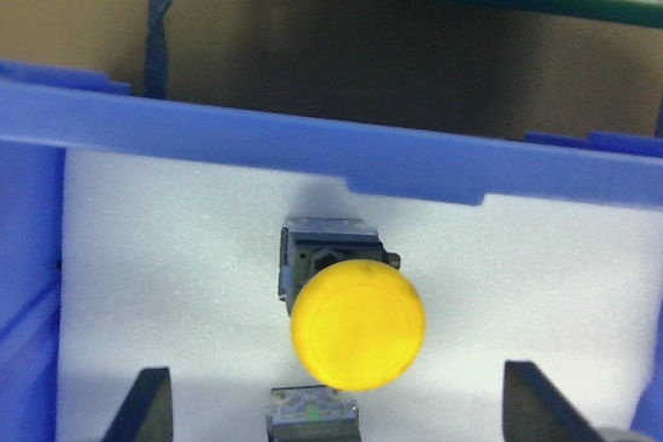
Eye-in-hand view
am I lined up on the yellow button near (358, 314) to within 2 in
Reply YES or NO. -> YES
